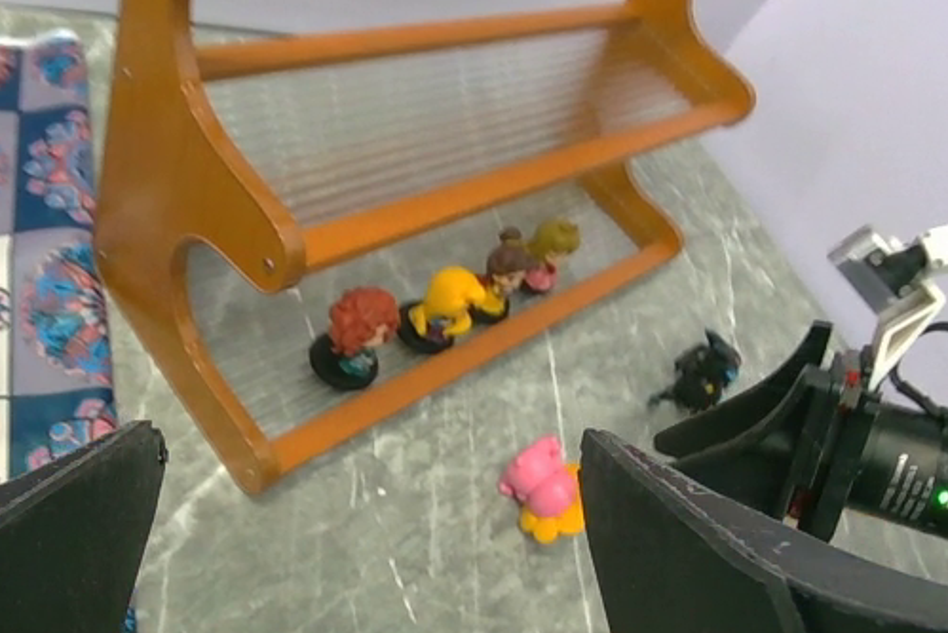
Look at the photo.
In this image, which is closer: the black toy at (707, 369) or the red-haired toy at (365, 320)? red-haired toy
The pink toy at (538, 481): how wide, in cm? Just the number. 4.5
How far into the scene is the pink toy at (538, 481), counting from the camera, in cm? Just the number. 47.2
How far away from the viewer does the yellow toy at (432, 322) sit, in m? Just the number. 0.499
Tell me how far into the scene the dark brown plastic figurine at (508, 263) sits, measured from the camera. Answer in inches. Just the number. 20.7
